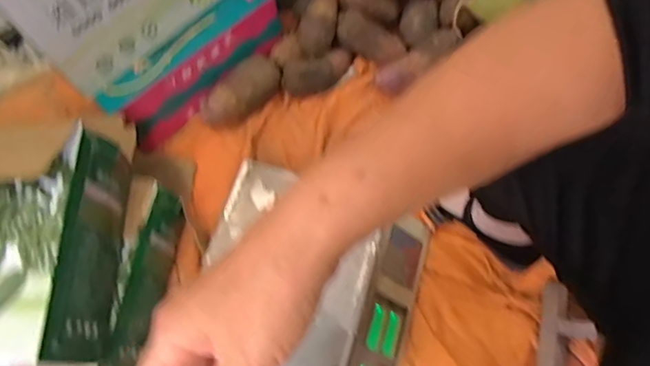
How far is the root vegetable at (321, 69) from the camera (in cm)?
86.7
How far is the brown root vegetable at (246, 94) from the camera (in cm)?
84.8
